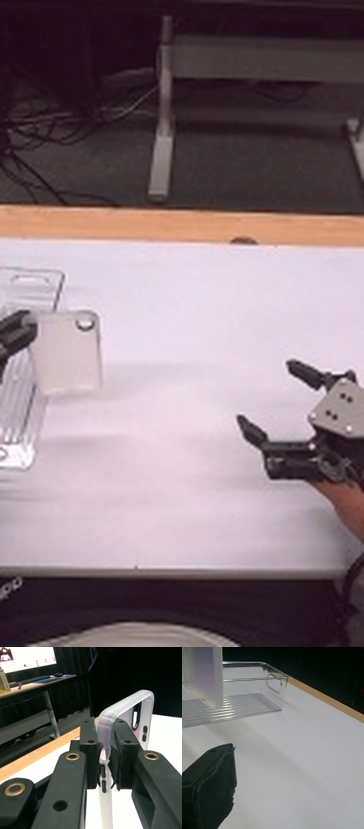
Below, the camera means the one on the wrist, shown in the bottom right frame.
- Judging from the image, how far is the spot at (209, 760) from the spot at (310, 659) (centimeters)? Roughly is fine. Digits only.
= 150
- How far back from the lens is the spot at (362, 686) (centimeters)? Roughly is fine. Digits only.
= 184
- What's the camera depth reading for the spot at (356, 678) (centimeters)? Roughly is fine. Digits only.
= 158
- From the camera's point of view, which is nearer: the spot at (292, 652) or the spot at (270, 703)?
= spot at (270, 703)
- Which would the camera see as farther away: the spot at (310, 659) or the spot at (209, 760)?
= spot at (310, 659)
